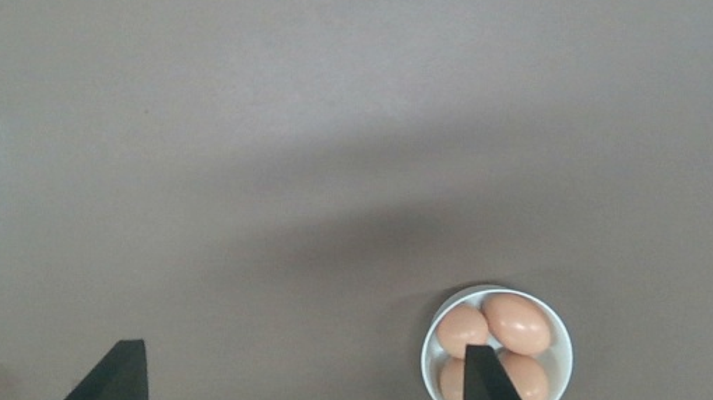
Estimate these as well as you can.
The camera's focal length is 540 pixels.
**Question:** camera to the egg at 517,322 distance pls
Answer in centimeters. Digits only.
**Answer:** 42.5

**Question:** What depth would a depth sensor at the camera report for the white bowl, in centimeters? Digits only.
**Answer:** 44.2

**Question:** Test: the egg at 517,322 width greater than 10 cm? Reply YES or NO.
**Answer:** NO

